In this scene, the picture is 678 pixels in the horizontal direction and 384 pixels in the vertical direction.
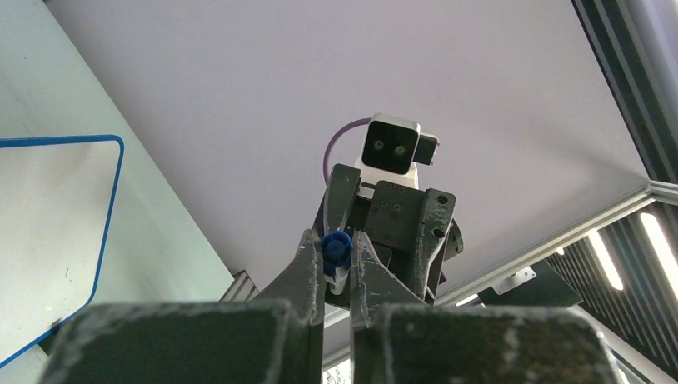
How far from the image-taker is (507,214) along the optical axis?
82.5 centimetres

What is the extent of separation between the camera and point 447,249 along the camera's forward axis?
13.47 inches

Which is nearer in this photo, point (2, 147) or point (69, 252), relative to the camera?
point (2, 147)

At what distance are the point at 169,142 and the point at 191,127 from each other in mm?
63

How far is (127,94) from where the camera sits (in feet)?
2.604

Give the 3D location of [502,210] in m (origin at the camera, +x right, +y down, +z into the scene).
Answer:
(0.381, 0.043, 0.824)

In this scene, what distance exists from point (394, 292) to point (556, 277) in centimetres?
103.3

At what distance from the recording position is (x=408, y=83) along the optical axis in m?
0.777

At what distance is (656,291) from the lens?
3064mm

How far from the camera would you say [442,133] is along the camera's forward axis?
79.4 centimetres

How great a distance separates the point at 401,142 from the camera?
0.292 m

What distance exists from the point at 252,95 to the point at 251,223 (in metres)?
0.292

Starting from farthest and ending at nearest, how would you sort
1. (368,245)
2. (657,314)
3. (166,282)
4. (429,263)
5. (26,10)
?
(657,314), (26,10), (166,282), (429,263), (368,245)

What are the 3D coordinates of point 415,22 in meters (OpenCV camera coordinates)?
(0.161, -0.357, 0.753)

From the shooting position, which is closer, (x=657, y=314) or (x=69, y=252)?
(x=69, y=252)

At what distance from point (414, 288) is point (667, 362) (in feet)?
15.763

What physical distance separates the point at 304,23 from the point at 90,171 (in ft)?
1.813

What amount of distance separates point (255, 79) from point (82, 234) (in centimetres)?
50.7

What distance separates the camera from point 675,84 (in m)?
1.936

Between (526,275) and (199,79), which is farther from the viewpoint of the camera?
(526,275)

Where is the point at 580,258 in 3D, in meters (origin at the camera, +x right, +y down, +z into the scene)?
(2.825, 0.780, 4.107)

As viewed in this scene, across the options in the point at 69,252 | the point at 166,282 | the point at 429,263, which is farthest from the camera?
the point at 166,282

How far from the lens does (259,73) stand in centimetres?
78.1
